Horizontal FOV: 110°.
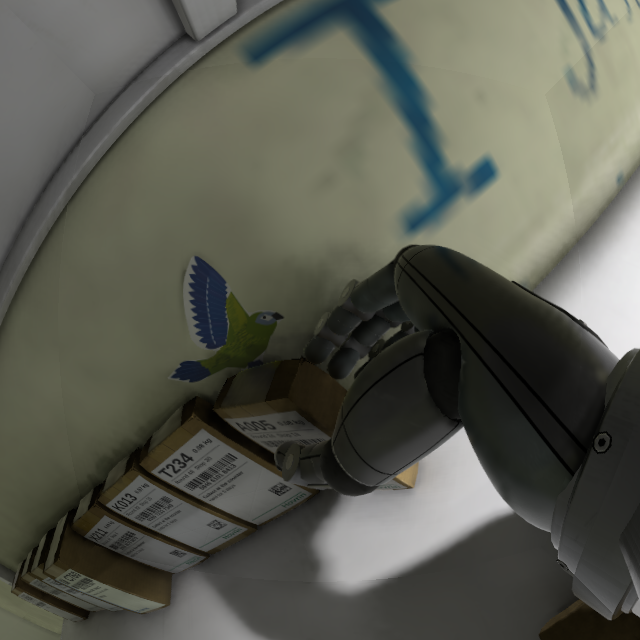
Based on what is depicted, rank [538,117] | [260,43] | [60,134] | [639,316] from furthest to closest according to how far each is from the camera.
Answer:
[538,117]
[639,316]
[260,43]
[60,134]

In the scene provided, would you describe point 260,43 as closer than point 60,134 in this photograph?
No

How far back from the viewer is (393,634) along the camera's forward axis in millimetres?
151

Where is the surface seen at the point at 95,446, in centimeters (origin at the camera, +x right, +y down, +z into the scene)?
(-21.7, 12.2, 25.5)

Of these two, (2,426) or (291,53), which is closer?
(291,53)

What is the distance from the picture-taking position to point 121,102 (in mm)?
139

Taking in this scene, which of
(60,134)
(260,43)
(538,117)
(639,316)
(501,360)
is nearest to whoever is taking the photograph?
(501,360)

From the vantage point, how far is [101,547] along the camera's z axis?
273 millimetres

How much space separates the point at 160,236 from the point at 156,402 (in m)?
0.137

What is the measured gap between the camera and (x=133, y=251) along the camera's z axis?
19.7 centimetres

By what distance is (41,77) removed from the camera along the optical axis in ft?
0.235

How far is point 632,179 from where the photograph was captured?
244mm

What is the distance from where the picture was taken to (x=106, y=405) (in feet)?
0.787

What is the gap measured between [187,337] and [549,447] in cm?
23.0

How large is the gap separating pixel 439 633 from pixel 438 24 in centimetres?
41.7

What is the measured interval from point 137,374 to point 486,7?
412 millimetres

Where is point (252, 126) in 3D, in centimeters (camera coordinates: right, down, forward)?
(-4.2, -12.0, 18.0)

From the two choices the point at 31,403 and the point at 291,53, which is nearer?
the point at 291,53

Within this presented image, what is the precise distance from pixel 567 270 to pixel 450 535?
25.8 centimetres

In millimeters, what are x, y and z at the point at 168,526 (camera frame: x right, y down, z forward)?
(-157, 214, 274)

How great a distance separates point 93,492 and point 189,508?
0.119 m

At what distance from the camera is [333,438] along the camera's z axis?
11.2cm

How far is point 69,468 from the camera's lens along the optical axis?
0.261m
